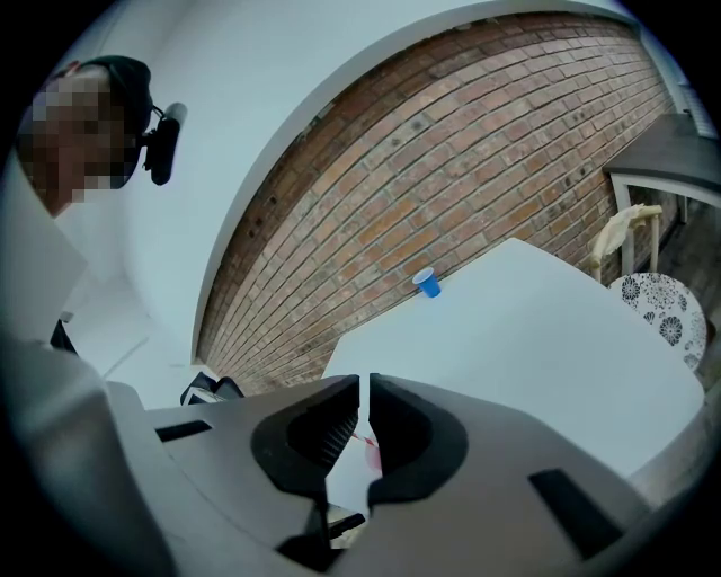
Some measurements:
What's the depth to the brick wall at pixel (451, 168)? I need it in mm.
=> Depth: 432 millimeters.
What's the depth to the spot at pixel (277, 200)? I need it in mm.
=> Depth: 591 millimeters.
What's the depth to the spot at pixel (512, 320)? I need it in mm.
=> Depth: 275 millimeters.
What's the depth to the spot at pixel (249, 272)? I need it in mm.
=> Depth: 791 millimeters.
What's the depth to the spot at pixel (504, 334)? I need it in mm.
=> Depth: 270 millimeters.
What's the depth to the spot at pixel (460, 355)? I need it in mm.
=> Depth: 313 millimeters.
